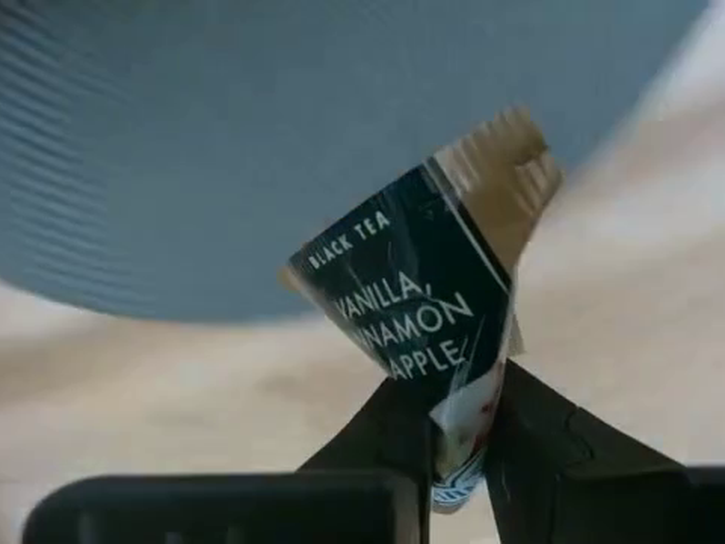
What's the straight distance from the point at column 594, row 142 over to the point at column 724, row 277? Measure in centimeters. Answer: 6.4 cm
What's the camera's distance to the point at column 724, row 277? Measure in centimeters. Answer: 15.4 cm
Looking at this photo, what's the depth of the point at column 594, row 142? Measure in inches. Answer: 6.0 in
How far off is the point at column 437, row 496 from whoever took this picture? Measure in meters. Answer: 0.082 m
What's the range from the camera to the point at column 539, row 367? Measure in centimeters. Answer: 17.4 cm
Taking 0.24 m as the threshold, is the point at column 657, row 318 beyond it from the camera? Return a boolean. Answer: False
